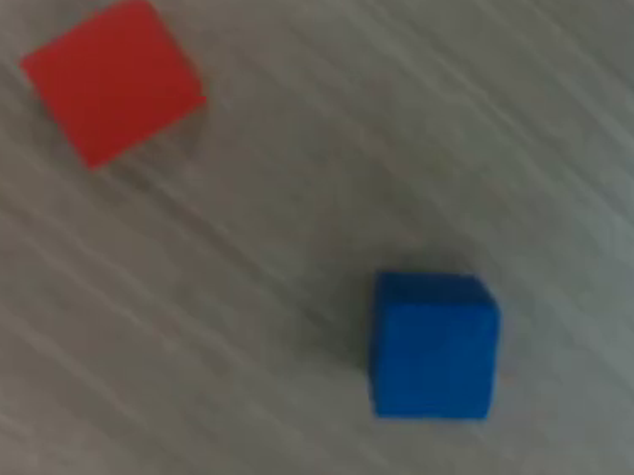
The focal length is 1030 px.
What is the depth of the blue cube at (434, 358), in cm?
23.2
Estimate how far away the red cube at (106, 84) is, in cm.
19.3
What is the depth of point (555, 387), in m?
0.254
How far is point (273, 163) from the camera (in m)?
0.235
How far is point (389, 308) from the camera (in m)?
0.218
